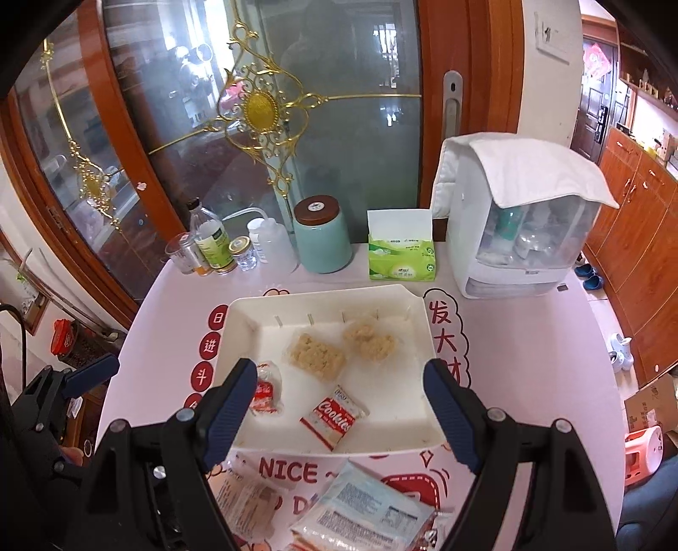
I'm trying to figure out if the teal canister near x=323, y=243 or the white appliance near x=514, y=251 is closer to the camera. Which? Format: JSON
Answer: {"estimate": "white appliance"}
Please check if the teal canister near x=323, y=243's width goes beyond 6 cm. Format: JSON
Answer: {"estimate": true}
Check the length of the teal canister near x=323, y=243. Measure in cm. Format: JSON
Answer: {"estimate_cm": 15.5}
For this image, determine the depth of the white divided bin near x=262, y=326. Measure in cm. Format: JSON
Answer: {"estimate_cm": 46.2}
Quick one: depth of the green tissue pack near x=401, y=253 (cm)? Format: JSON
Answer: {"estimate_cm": 45.9}
